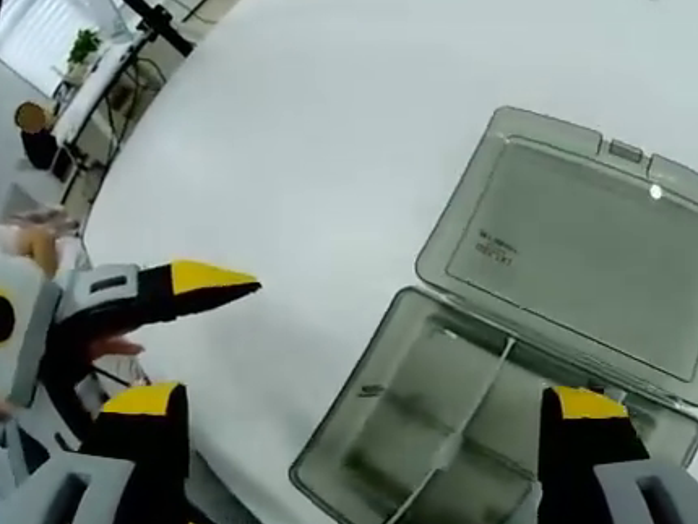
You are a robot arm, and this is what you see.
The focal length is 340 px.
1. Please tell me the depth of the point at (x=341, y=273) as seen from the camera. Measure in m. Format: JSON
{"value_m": 0.220}
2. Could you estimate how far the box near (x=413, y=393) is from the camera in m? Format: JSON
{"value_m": 0.175}
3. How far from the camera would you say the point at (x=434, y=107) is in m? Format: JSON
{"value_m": 0.229}
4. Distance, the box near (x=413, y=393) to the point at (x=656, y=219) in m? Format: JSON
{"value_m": 0.159}
